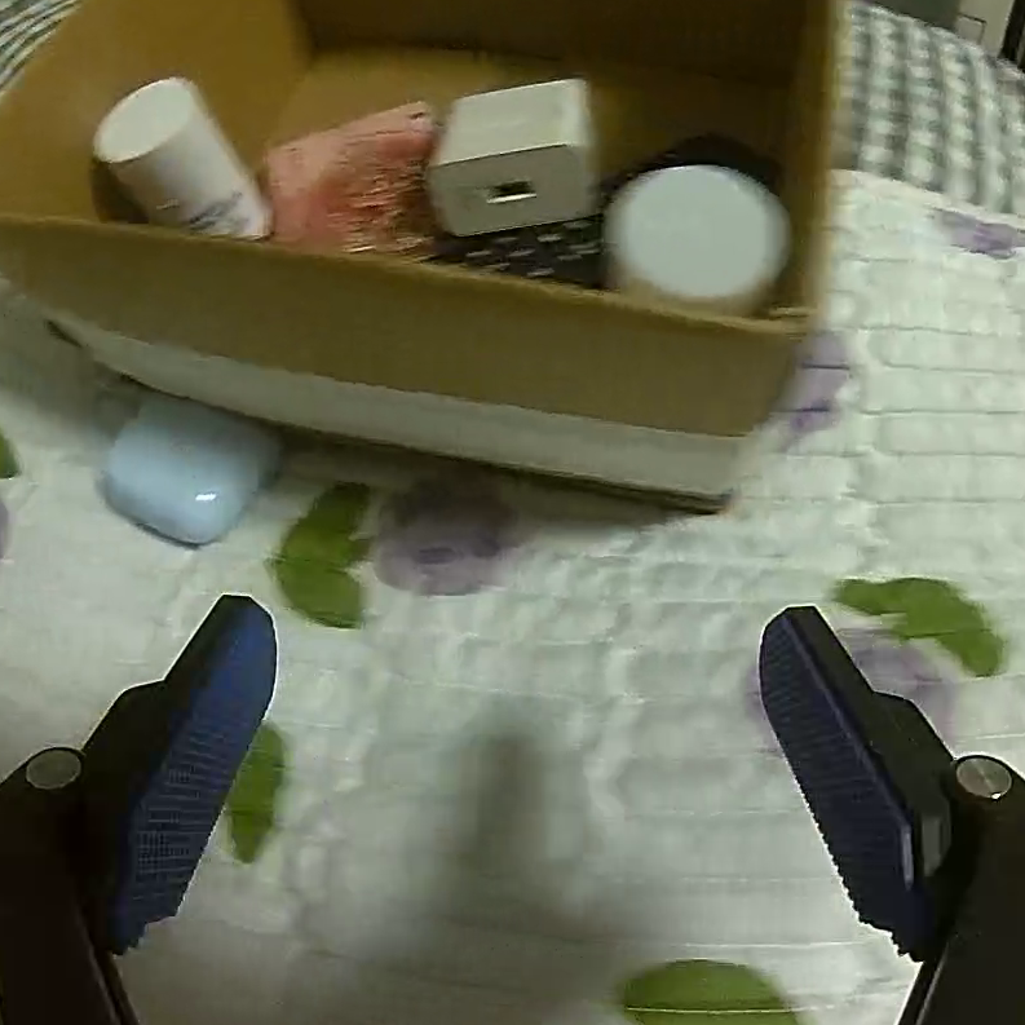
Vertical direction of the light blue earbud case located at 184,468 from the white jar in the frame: down
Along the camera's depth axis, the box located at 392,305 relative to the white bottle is closer.
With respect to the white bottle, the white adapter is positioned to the right in the frame.
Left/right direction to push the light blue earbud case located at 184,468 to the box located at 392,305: right.
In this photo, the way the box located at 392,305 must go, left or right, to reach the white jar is right.
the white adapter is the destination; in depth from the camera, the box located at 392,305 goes farther
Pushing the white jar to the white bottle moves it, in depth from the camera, farther
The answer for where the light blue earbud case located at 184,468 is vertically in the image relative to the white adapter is down.
